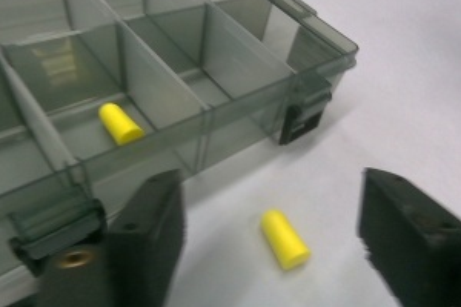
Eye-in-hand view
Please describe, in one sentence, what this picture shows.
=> A transparent grey compartment box with one small yellow cylindrical object inside it stands on a white surface, where a second such object lies between the dark fingers of a gripper.
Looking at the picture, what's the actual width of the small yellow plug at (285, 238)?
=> 1.2 cm
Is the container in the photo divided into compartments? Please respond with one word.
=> Yes
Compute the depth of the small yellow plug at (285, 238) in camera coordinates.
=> 13.2 cm
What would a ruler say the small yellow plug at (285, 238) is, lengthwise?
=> 2.5 cm
